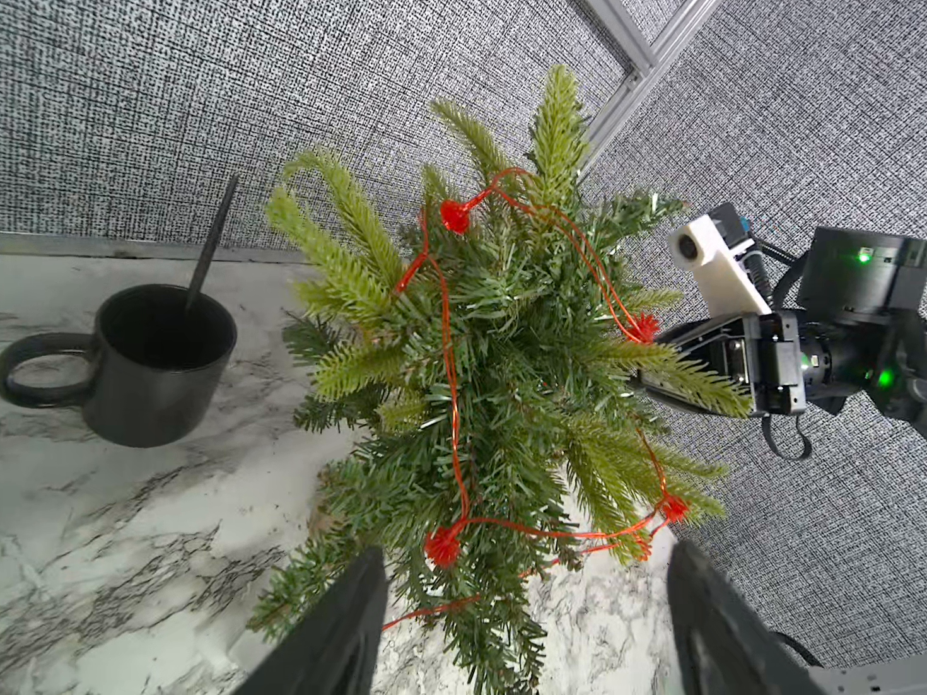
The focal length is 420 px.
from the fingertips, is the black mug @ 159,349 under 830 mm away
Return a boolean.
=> True
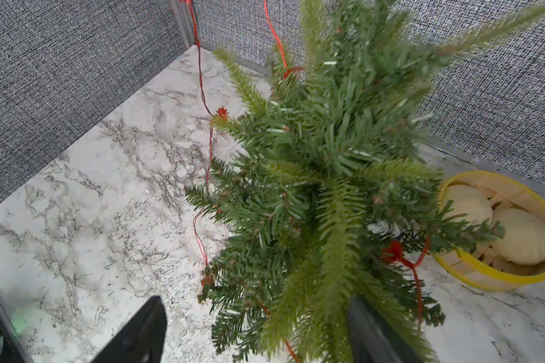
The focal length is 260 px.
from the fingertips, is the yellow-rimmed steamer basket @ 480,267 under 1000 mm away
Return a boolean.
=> True
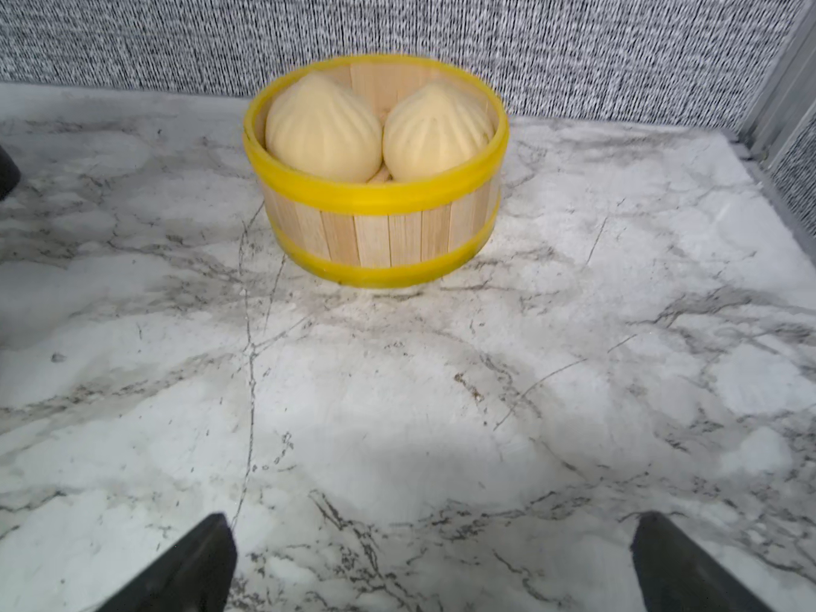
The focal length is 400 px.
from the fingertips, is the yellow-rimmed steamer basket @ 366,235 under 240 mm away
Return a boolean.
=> True
